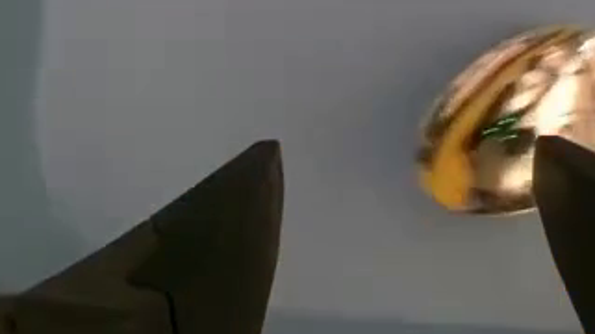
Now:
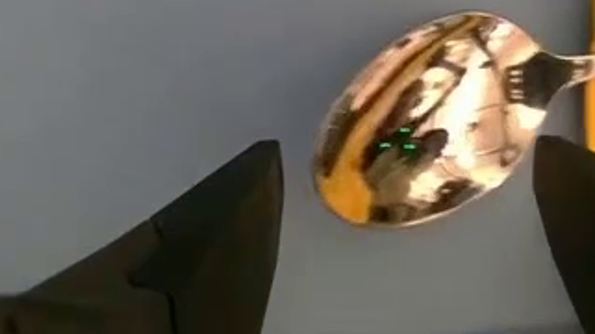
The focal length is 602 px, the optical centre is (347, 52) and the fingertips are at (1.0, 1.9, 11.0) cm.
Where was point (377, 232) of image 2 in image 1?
[470, 220]
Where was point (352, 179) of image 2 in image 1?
[452, 167]
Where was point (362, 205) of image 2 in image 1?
[460, 191]
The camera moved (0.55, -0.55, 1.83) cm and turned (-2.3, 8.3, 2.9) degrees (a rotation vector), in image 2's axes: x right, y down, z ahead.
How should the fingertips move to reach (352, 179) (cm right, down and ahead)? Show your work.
In image 1: (452, 167)
Lens distortion: small
Without the rotation = (452, 167) rotated by (2.3, -8.3, -2.9) degrees = (368, 137)
Disparity in y = 137 - 179 = -42 px
Pixels from centre = 137 - 52 = 85 px
Depth = (focal length · move down - pixels from centre · move ahead) / disparity = (602 · (-0.55) - 85 · 1.83) / (-42) = (-331.1 - 155.55) / (-42) = -486.65 / (-42) = 11.6 cm
Right of the camera = (x - centre x) · depth / focal length = (352 - 347) · 11.6 / 602 = 0.1 cm
Down from the camera = (y - centre y) · depth / focal length = (179 - 52) · 11.6 / 602 = 2.4 cm
From the fingertips = (right, down, depth) - fingertips = (0.1, 2.4, 11.6) - (1.0, 1.9, 11.0) = (-0.9, 0.5, 0.6) cm
Between the fingers? yes
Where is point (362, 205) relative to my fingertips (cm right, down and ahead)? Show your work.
In image 1: (460, 191)
Lens distortion: small
Without the rotation = (460, 191) rotated by (2.3, -8.3, -2.9) degrees = (377, 160)
Disparity in y = 160 - 205 = -45 px
Pixels from centre = 160 - 52 = 108 px
Depth = (focal length · move down - pixels from centre · move ahead) / disparity = (602 · (-0.55) - 108 · 1.83) / (-45) = (-331.1 - 197.64) / (-45) = -528.74 / (-45) = 11.7 cm
Right of the camera = (x - centre x) · depth / focal length = (362 - 347) · 11.7 / 602 = 0.3 cm
Down from the camera = (y - centre y) · depth / focal length = (205 - 52) · 11.7 / 602 = 3.0 cm
From the fingertips = (right, down, depth) - fingertips = (0.3, 3.0, 11.7) - (1.0, 1.9, 11.0) = (-0.7, 1.1, 0.7) cm
Between the fingers? maybe
